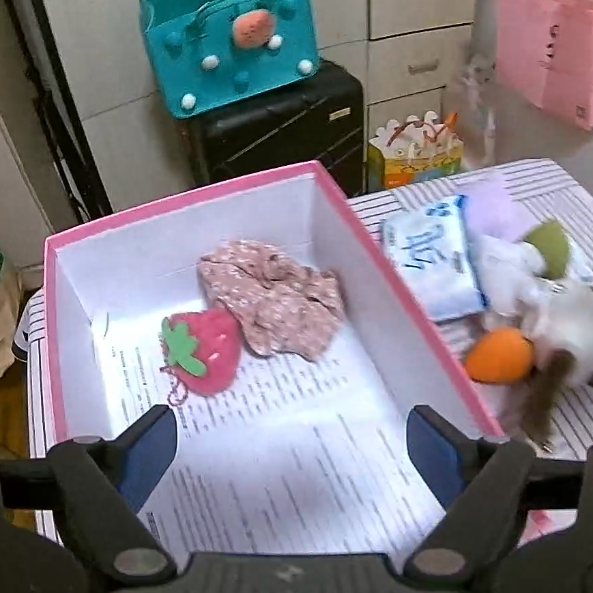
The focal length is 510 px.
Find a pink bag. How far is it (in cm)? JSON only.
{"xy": [552, 39], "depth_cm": 85.6}
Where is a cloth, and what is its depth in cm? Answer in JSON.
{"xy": [286, 307], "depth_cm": 34.3}
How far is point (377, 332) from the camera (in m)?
0.33
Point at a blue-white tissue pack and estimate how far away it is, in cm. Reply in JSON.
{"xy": [426, 239], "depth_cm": 40.1}
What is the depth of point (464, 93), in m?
1.22
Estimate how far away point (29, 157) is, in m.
1.07
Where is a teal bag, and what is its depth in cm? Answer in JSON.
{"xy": [192, 26], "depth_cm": 71.6}
